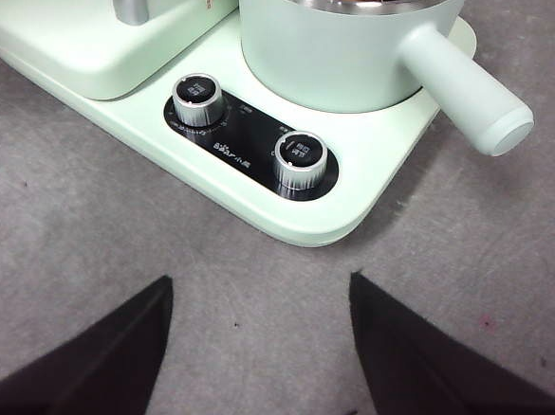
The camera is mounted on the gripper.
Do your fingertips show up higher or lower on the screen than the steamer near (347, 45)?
Lower
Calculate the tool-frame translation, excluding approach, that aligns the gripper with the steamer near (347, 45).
2.1 in to the right, 2.3 in up
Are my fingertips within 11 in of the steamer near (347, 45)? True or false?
True
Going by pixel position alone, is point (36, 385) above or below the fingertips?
Below
